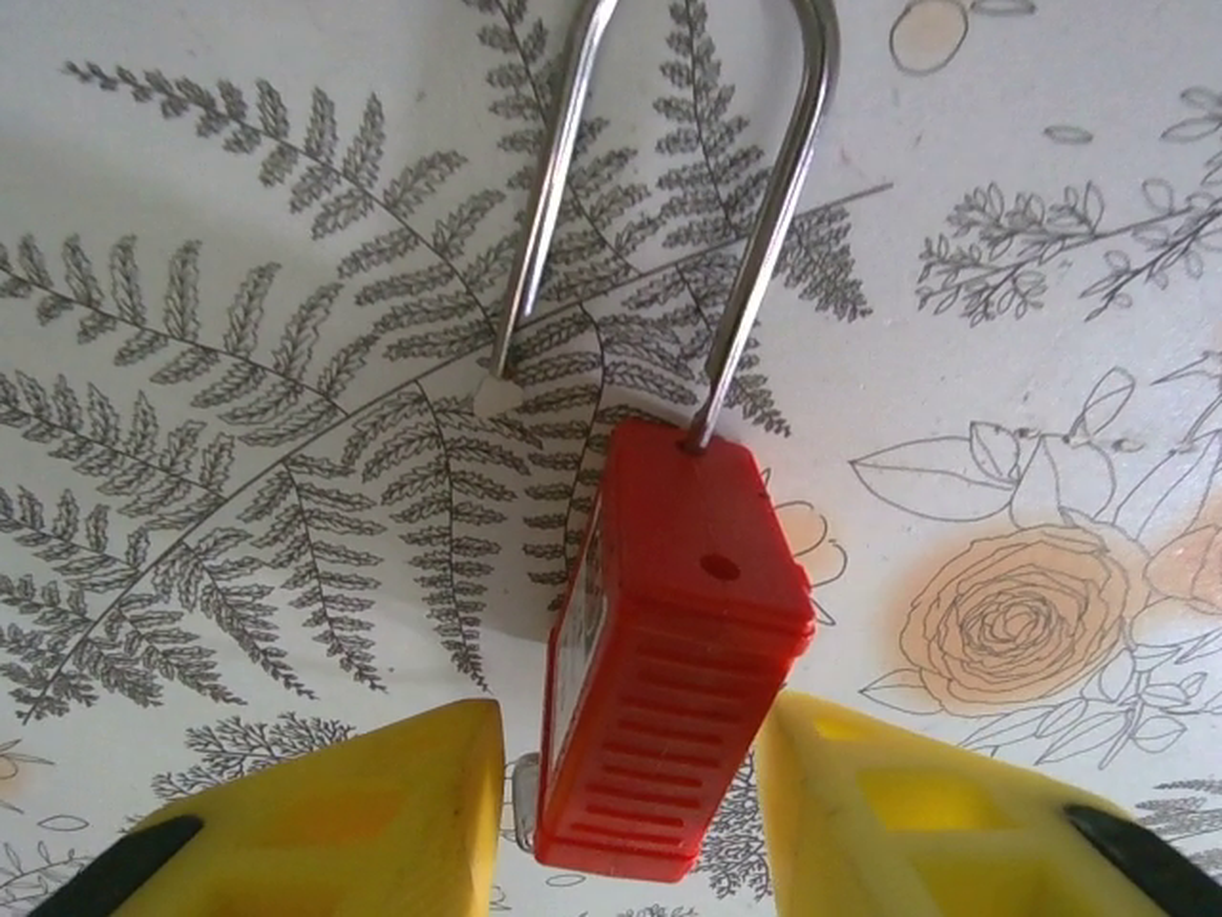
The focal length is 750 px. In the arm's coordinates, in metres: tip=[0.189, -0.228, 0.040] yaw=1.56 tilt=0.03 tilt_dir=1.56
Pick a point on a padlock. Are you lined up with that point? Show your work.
Padlock: at (680, 631)
Spot straight below the gripper: (631, 732)
Offset right in the image ≈ 0.005 m
Offset up in the image ≈ 0.023 m
Image right, in the arm's axes = (cos(yaw), sin(yaw)) = (cos(1.56), sin(1.56)) = (0.011, 1.000)
Image up, in the arm's axes = (-sin(yaw), cos(yaw)) = (-1.000, 0.011)
Move = offset right × image right + offset up × image up = 0.005 × (0.011, 1.000) + 0.023 × (-1.000, 0.011) = (-0.023, 0.005) m
New position = tip + move = (0.189, -0.228) + (-0.023, 0.005) = (0.166, -0.223) m
Length of the move = √((-0.023)² + 0.005²) = 0.024 m
Lined up (within 0.02 m)? 0.024 ≥ 0.02, so no
